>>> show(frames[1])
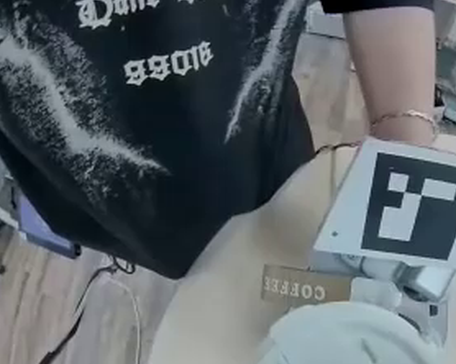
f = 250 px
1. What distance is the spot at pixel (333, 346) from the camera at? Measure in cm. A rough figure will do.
6 centimeters
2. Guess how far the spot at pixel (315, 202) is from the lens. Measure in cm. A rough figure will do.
33 centimeters
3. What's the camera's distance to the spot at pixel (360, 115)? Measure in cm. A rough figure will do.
148 centimeters
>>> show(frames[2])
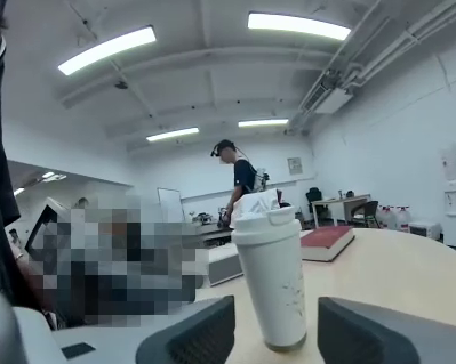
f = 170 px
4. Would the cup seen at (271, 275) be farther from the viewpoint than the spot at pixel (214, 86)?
No
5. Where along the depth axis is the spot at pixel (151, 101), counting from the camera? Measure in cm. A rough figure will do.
376 centimeters
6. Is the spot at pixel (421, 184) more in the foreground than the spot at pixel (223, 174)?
Yes
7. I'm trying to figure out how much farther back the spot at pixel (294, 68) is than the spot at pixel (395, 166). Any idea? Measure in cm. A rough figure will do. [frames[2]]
79 centimeters
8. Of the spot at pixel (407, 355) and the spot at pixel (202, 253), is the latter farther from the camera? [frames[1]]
Yes
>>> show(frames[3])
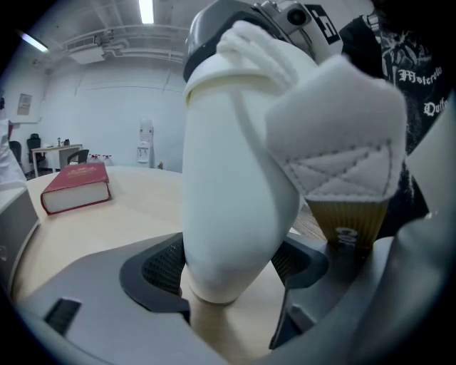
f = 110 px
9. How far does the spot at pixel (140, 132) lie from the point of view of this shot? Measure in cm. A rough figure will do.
178 centimeters
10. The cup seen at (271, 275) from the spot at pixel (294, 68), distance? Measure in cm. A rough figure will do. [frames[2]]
375 centimeters
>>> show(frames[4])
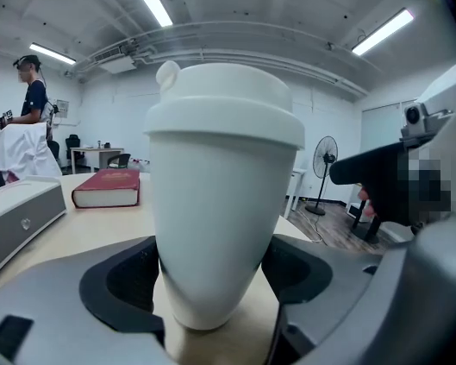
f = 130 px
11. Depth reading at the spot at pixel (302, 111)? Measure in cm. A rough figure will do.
253 centimeters
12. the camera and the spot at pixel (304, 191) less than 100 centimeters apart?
No
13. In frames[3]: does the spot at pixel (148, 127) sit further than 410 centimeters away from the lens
No
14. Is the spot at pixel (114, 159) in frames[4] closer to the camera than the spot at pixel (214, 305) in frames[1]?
No
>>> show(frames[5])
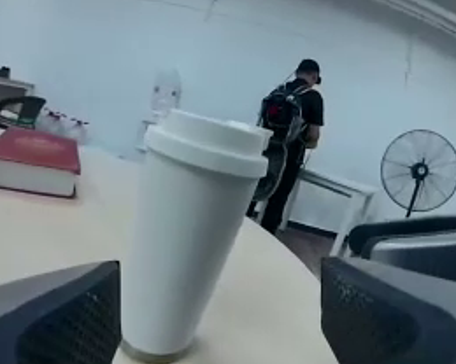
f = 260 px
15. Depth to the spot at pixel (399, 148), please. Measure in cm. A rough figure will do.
235 centimeters
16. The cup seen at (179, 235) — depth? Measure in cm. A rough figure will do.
18 centimeters
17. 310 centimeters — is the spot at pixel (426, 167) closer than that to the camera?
Yes
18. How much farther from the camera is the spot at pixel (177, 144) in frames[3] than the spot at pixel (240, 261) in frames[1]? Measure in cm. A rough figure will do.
205 centimeters
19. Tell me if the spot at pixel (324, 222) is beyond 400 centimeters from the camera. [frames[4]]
No
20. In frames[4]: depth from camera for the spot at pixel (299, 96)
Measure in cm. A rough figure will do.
245 centimeters
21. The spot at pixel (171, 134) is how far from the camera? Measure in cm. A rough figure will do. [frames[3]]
225 centimeters
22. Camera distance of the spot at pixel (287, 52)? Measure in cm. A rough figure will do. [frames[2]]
269 centimeters
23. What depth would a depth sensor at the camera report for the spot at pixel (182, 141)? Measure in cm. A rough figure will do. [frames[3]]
239 centimeters
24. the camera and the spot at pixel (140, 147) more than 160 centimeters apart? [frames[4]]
Yes
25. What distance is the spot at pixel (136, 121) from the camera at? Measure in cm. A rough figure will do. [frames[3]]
180 centimeters
